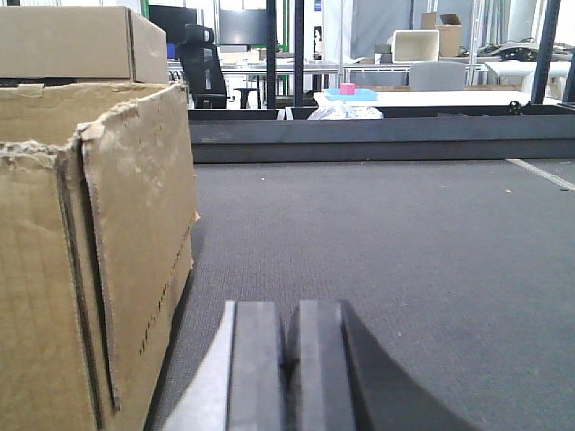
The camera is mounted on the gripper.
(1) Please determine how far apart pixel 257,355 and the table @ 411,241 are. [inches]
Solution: That's roughly 20.4 inches.
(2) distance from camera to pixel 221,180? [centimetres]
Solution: It's roughly 85.0 centimetres from the lens.
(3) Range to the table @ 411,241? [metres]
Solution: Roughly 0.585 metres.
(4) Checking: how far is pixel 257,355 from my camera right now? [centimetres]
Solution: Close to 9.0 centimetres.
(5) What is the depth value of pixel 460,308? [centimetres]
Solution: Around 43.9 centimetres.
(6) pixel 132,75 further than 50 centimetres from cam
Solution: yep
